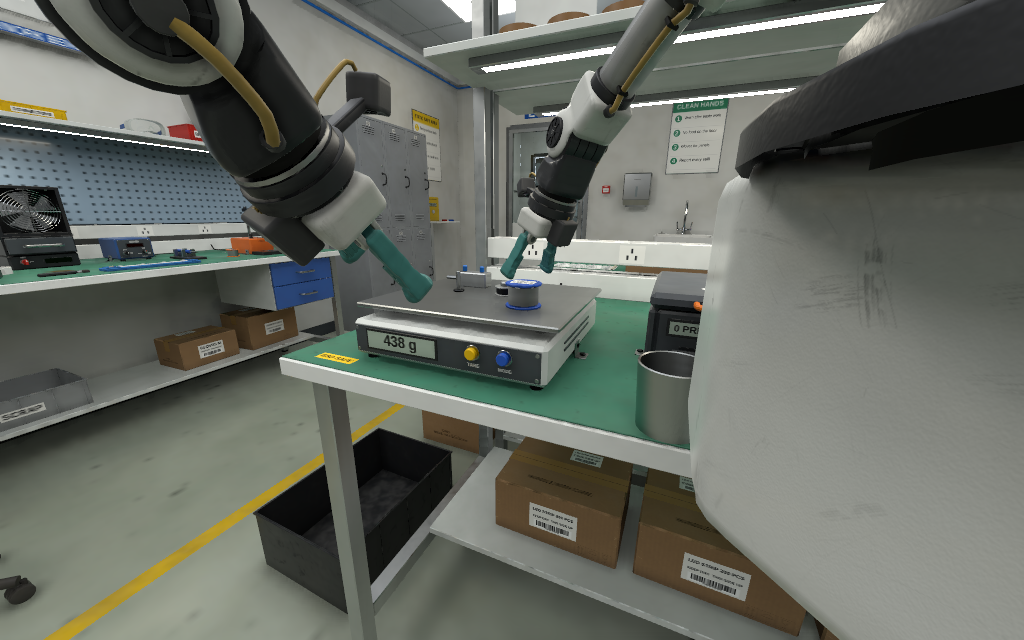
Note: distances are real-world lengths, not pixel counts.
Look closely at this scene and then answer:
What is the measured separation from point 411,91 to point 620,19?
157.73 inches

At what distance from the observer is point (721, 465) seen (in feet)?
0.256

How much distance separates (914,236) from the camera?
0.047 metres

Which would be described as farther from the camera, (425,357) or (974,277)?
(425,357)

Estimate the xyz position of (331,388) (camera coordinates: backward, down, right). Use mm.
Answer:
(-678, 126, -332)

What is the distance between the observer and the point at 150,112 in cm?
208.7

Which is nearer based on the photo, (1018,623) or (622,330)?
(1018,623)

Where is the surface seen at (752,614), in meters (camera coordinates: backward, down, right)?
(-0.811, 0.647, 0.528)

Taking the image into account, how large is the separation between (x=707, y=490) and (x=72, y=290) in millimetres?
2933

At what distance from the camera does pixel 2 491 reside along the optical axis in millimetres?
1444

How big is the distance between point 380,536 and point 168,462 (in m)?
1.245

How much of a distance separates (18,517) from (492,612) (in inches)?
68.68

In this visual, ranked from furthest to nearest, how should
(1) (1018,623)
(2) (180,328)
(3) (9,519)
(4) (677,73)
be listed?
(2) (180,328) > (3) (9,519) > (4) (677,73) > (1) (1018,623)

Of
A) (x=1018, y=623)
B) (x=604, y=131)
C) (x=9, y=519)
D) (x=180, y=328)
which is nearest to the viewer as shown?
(x=1018, y=623)

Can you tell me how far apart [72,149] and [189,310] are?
959mm

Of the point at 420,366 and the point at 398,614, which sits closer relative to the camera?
the point at 420,366

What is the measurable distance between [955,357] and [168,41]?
23.6 cm

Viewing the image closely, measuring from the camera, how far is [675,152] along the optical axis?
3.955 m

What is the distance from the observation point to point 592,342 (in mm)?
721

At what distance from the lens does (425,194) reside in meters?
3.703

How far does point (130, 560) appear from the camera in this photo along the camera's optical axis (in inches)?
45.80

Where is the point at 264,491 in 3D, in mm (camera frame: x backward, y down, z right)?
(-1455, 677, -977)

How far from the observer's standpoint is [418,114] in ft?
13.539
